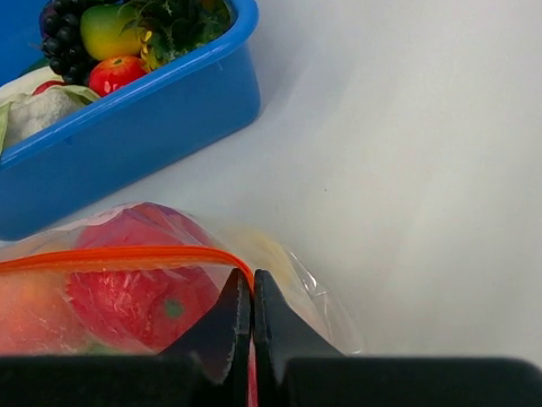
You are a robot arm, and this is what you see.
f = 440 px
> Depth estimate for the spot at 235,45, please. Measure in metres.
0.358
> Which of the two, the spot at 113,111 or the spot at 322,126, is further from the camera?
spot at 322,126
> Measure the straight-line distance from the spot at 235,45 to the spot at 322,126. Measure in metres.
0.129
